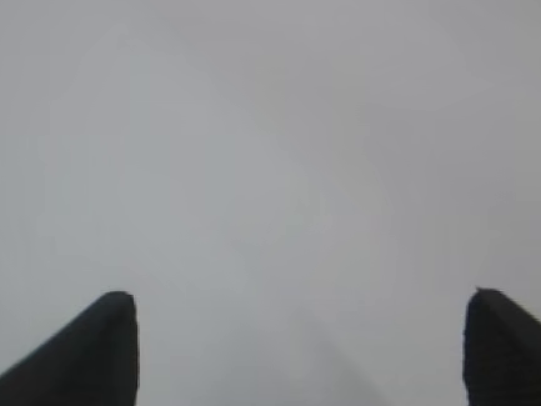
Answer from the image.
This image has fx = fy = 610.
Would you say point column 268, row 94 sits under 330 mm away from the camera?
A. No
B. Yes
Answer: B
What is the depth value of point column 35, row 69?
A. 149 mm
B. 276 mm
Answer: B
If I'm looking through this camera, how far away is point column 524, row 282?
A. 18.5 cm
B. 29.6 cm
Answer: A
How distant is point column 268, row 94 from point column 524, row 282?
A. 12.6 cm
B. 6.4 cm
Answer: A
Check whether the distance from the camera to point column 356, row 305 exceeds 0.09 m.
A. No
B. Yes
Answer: B
